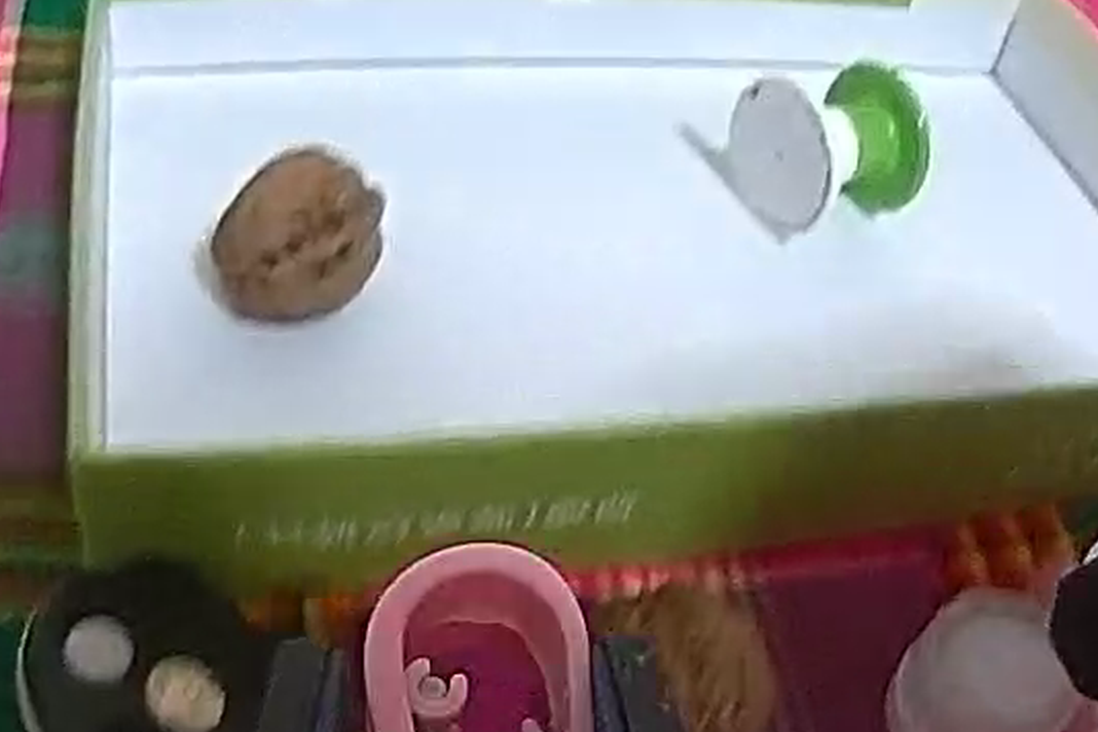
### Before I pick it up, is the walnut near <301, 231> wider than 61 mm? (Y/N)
N

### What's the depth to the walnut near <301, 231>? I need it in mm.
Approximately 213 mm.

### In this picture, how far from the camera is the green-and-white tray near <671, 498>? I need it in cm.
18.9 cm from the camera.

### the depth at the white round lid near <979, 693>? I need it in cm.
16.9 cm from the camera.

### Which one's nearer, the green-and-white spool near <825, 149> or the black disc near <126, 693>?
The black disc is the nearer one.

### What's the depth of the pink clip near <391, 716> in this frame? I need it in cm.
The depth is 11.2 cm.

